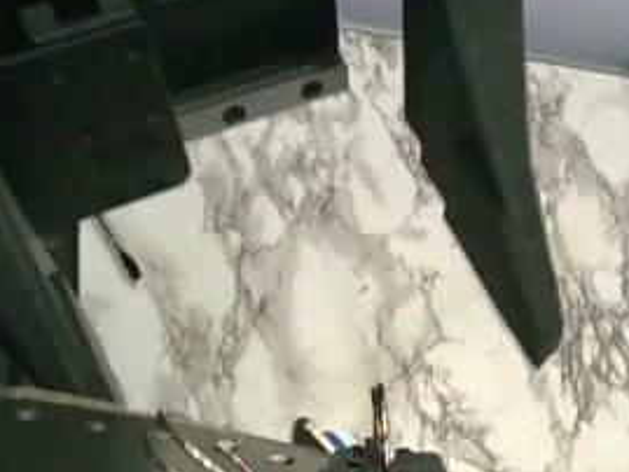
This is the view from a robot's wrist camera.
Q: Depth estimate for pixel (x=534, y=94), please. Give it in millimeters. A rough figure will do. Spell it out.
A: Seven hundred sixty-four millimetres.
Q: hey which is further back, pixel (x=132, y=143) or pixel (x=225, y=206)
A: Pixel (x=225, y=206).
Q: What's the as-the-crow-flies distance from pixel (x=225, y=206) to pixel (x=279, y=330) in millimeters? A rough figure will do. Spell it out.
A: Ninety-eight millimetres.
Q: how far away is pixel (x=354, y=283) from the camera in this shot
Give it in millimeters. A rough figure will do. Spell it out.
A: Five hundred seventy-four millimetres.
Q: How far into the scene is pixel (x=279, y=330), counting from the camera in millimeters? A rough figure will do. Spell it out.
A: Five hundred thirty-five millimetres.
